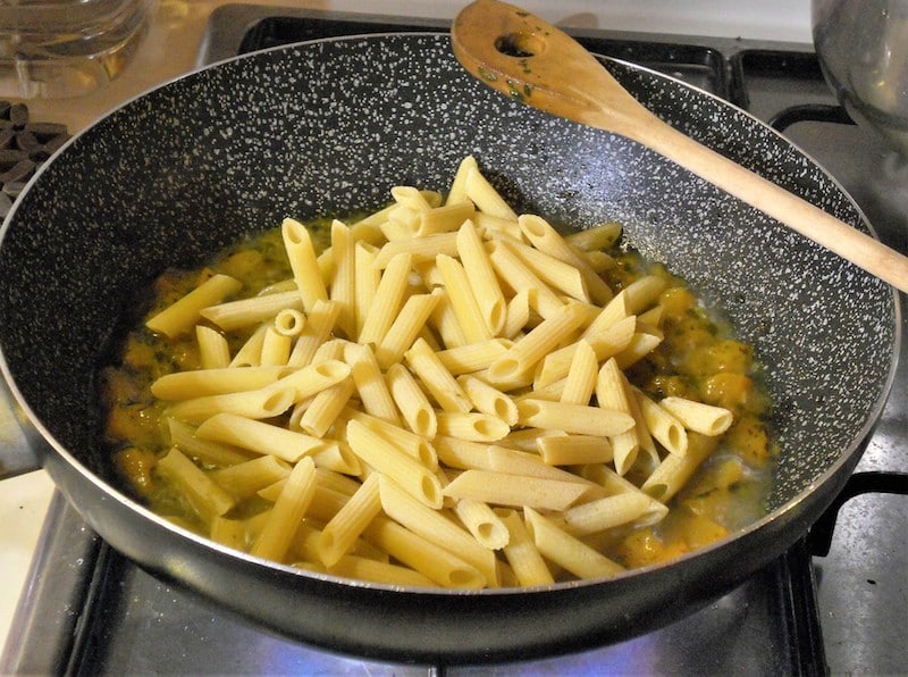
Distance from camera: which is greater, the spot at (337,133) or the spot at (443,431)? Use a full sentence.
Of the pair the spot at (337,133) and the spot at (443,431), the one farther out is the spot at (337,133).

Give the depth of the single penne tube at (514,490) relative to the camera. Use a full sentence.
The scene depth at the single penne tube at (514,490) is 45.7 cm.

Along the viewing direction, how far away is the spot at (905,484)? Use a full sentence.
Relative to the camera, the spot at (905,484) sits at a depth of 46.2 cm.

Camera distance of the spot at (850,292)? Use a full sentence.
Seen from the camera, the spot at (850,292) lies at a depth of 51.0 cm.

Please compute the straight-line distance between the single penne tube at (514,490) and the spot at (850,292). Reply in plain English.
Straight-line distance, the single penne tube at (514,490) to the spot at (850,292): 15.0 cm.

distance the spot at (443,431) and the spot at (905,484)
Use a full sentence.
Taking depth into account, the spot at (443,431) and the spot at (905,484) are 15.4 cm apart.

